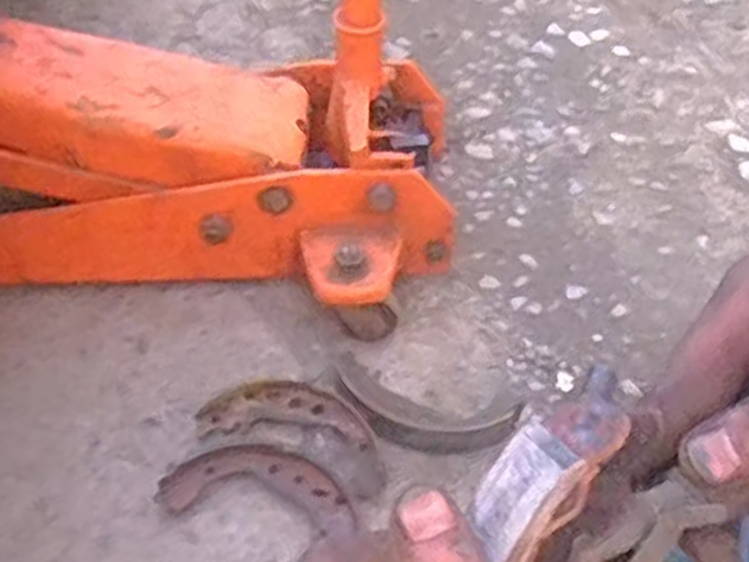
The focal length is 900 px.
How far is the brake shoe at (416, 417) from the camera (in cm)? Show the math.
Edges: (337, 372), (519, 418)
Actual span across the line of sight: about 16.6 cm
Span in the image = sqrt((519 - 337)^2 + (418 - 372)^2) = 188 px
Distance = focal length * actual span / span in the image = 900 * 16.6 / 188 = 79.5 cm
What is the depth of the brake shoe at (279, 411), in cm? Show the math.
Edges: (199, 409), (385, 481)
Actual span across the line of sight: about 17.3 cm
Span in the image = sqrt((385 - 199)^2 + (481 - 409)^2) = 199 px
Distance = focal length * actual span / span in the image = 900 * 17.3 / 199 = 78.2 cm
